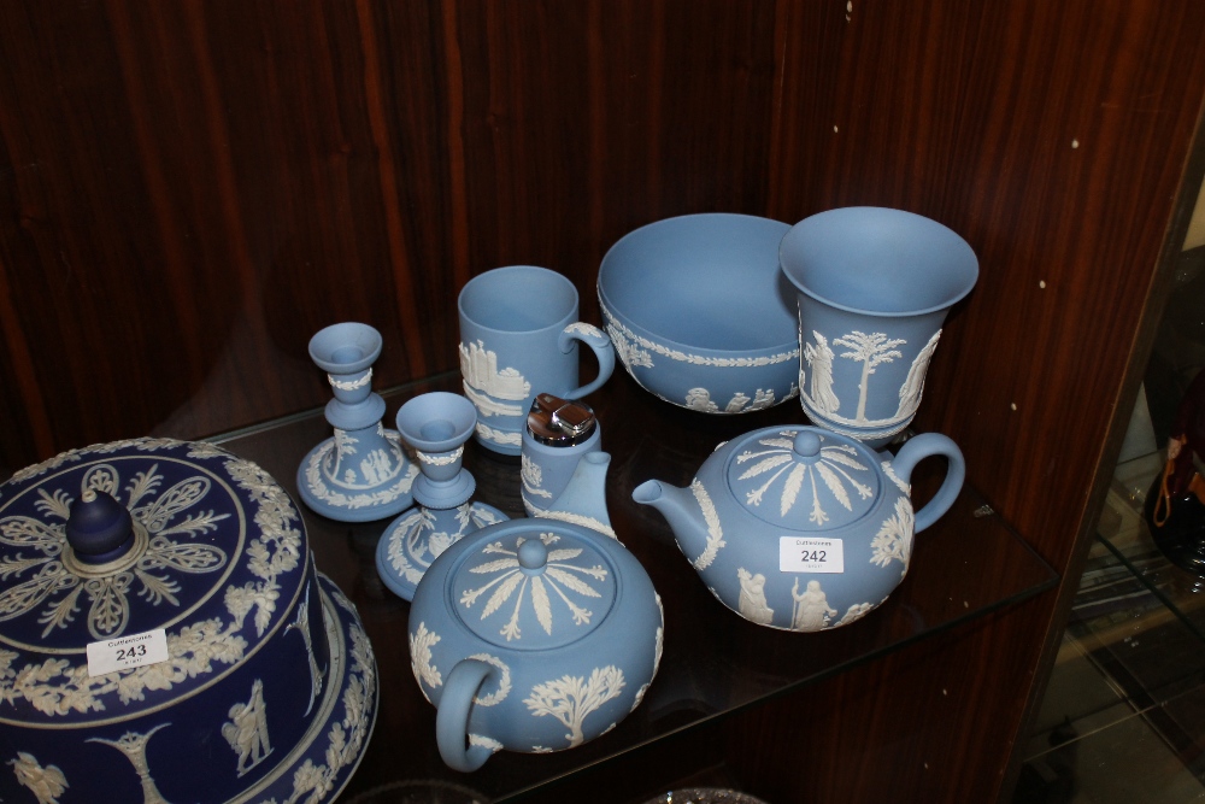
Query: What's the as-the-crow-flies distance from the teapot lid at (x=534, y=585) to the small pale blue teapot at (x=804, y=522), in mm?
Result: 167
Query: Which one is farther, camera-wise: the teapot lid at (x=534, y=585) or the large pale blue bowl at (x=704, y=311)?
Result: large pale blue bowl
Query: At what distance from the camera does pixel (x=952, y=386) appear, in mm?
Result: 1098
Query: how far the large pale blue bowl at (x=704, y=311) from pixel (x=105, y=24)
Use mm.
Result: 461
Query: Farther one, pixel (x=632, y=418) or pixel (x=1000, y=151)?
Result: pixel (x=632, y=418)
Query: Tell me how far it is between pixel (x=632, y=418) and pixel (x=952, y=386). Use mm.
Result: 229
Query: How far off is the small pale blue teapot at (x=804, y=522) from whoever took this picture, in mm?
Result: 978
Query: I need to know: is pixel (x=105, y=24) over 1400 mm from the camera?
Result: nope
